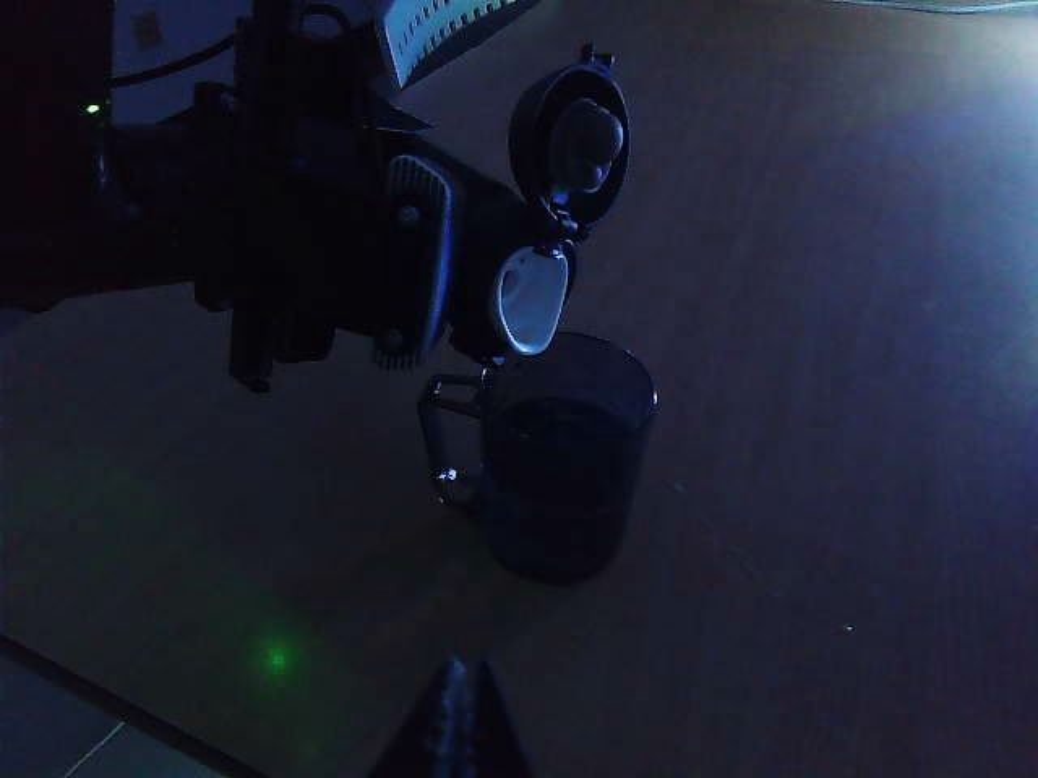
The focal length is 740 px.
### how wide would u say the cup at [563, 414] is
I'd put it at 106 mm.

